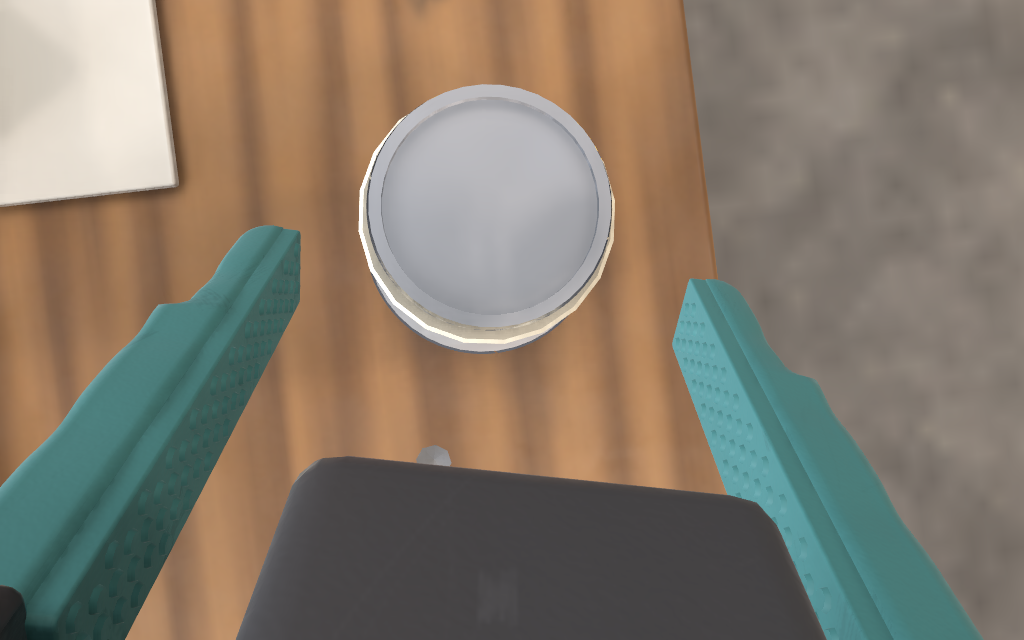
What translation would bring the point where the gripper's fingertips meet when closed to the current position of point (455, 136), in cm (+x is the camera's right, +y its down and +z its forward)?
(-1.4, -5.1, 7.8)

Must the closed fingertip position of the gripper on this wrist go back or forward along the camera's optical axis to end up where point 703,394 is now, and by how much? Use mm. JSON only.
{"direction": "back", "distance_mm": 22}

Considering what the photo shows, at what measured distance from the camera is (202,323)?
0.401ft

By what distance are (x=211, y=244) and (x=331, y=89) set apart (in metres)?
0.11

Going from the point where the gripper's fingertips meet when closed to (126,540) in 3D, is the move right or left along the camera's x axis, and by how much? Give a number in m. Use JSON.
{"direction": "left", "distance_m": 0.039}

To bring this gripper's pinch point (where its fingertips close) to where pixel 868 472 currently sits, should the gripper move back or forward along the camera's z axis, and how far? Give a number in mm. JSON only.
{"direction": "back", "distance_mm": 57}

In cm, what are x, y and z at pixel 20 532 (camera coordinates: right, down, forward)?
(-5.1, 2.2, 8.1)

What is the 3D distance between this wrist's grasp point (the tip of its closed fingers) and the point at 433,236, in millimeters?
82

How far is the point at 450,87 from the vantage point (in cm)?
45.2

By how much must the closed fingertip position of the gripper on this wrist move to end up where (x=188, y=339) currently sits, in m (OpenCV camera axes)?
(-0.044, 0.009, -0.051)

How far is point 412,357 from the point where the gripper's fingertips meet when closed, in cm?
28.9

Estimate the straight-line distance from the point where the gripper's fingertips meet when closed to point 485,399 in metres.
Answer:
0.29

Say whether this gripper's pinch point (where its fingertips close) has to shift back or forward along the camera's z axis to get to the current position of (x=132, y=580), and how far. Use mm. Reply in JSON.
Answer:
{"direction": "back", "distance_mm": 78}

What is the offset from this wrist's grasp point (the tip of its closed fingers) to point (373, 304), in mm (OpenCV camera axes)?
(-75, -2, 281)

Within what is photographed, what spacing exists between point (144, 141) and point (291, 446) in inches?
7.35

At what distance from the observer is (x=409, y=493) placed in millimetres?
47

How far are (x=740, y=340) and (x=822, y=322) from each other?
1.35 m

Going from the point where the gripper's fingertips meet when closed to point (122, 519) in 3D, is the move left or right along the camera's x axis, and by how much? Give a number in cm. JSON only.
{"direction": "left", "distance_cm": 3.9}

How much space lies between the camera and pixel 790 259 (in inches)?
54.66

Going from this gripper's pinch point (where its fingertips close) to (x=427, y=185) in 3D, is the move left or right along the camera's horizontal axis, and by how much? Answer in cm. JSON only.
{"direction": "left", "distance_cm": 2.2}
